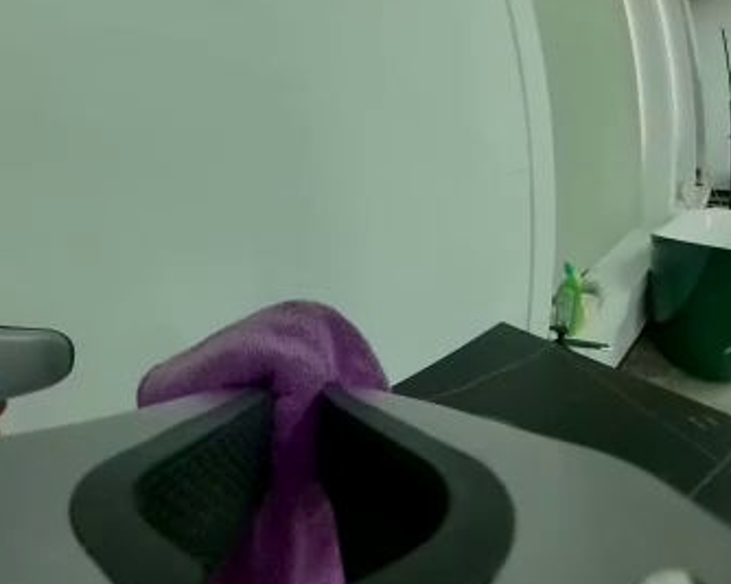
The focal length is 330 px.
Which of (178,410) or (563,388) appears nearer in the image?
(178,410)

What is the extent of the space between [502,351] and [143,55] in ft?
2.139

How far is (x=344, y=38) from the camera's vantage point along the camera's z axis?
12.58 inches

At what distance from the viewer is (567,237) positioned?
1194mm

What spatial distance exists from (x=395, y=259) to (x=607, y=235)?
1519 mm

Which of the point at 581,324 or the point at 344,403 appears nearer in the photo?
the point at 344,403

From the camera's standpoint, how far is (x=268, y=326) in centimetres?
11.8

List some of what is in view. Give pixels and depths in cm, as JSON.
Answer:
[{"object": "purple cloth", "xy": [268, 355], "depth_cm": 10.8}]

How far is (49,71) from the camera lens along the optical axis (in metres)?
0.172

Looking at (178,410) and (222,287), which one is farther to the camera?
(222,287)

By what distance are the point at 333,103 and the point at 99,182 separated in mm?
266

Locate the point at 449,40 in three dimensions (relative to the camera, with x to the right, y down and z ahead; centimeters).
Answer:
(13.8, -36.2, 40.1)

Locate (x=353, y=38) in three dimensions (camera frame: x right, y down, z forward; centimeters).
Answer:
(-0.5, -30.1, 32.5)

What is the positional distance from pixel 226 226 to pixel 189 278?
0.067 metres

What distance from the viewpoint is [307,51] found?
302 mm

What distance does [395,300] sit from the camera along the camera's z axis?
472 millimetres

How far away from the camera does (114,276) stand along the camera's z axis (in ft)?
0.878

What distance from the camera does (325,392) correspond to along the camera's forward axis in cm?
10.8
